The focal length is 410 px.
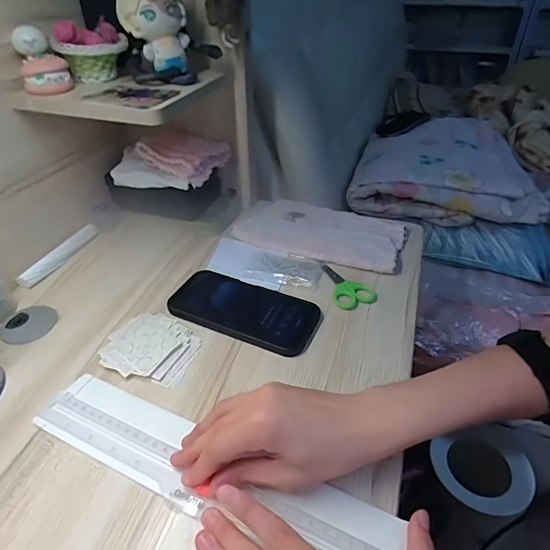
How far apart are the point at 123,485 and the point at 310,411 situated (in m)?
0.16

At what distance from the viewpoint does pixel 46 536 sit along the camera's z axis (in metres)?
0.29

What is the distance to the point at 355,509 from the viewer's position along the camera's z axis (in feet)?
0.99

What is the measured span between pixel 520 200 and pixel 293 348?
710mm

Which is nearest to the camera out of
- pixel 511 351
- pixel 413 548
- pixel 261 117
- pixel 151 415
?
pixel 413 548

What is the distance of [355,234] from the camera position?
1.931 feet

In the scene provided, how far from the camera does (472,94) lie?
175.0cm

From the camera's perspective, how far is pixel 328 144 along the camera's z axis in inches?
44.18

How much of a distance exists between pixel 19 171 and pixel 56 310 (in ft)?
0.57

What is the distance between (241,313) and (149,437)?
0.16 m

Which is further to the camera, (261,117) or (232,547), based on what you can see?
(261,117)

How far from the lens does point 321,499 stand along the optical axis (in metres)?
0.30

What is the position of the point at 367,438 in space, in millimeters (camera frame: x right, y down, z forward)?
(63, 112, 279)

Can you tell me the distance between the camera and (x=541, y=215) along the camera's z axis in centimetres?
89.2

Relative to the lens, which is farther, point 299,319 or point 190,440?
point 299,319

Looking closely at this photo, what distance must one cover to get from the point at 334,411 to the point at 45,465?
0.787 feet

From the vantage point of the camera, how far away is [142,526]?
0.980 ft

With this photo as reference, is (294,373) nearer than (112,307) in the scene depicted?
Yes

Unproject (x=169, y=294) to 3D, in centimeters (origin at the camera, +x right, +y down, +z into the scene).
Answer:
(-12.8, 2.4, 49.6)

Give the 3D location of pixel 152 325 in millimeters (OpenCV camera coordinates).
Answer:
(-133, 54, 442)

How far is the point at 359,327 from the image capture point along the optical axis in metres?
0.45

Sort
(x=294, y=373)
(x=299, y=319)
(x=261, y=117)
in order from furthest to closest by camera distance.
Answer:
(x=261, y=117), (x=299, y=319), (x=294, y=373)

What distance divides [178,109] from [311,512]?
1.733ft
